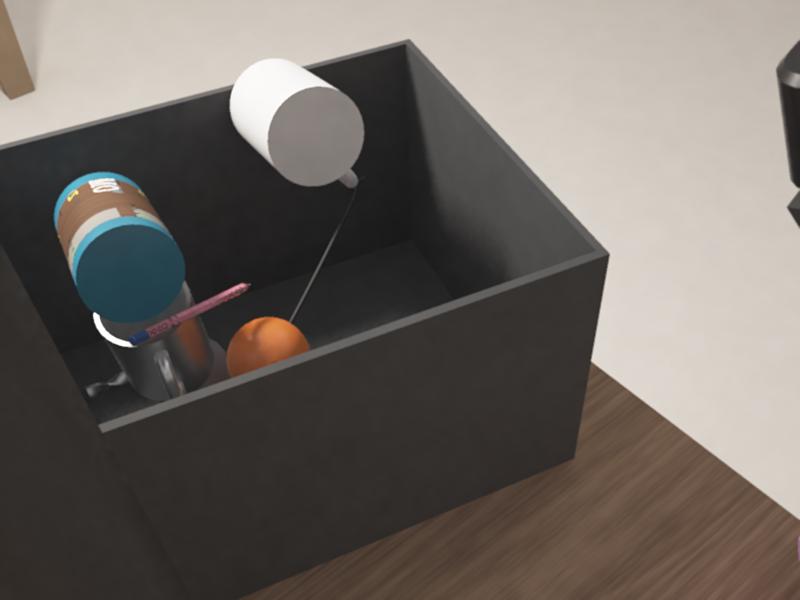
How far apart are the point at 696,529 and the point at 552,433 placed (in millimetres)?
127

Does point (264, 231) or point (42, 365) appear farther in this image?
point (264, 231)

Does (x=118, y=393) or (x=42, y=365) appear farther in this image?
(x=118, y=393)

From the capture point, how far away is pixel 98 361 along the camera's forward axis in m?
0.822

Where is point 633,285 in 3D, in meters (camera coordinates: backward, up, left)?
(-1.778, 0.028, -0.449)

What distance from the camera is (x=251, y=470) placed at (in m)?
0.570

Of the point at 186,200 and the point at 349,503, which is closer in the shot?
the point at 349,503

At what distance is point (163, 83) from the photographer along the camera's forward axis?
2.343 metres

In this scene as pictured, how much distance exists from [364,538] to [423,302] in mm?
255

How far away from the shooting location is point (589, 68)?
233.2 centimetres

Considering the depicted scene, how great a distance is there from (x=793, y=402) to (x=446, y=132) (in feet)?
3.532

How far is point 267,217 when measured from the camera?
0.829m

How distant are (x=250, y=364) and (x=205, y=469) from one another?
0.155 m

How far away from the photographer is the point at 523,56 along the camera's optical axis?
7.817 feet

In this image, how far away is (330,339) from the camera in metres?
0.832

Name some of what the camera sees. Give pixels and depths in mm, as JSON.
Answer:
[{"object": "pencil", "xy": [186, 315], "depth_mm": 645}, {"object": "mug", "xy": [298, 123], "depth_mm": 655}]

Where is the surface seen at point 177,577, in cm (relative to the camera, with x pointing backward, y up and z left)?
(-37.7, -11.3, 9.1)

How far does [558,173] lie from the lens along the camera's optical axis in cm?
203.3
